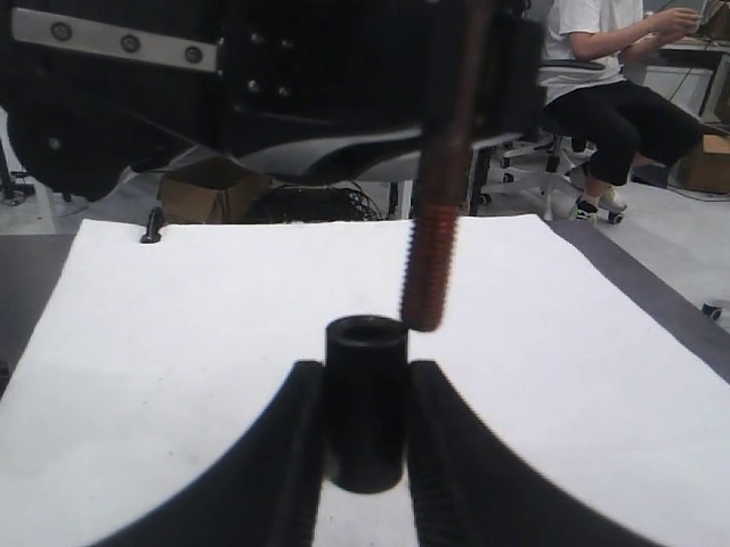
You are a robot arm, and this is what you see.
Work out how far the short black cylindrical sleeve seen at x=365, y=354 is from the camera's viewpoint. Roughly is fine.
The depth at the short black cylindrical sleeve seen at x=365, y=354 is 11 cm.
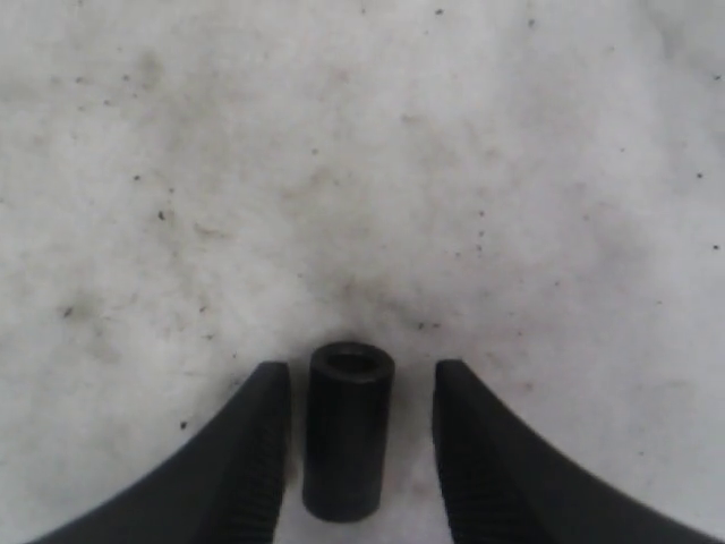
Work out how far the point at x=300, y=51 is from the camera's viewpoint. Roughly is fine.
The depth at the point at x=300, y=51 is 11 cm.
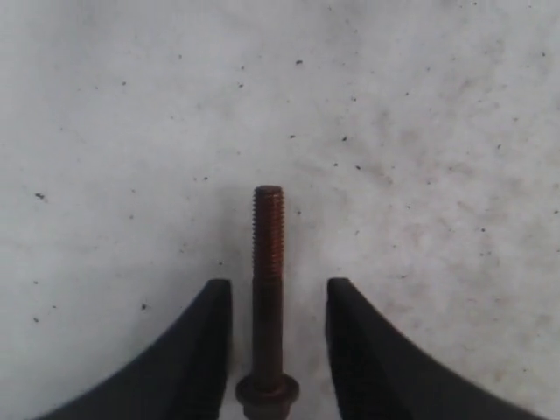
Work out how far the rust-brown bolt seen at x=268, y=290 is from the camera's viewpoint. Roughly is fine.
The depth at the rust-brown bolt seen at x=268, y=290 is 13 cm.
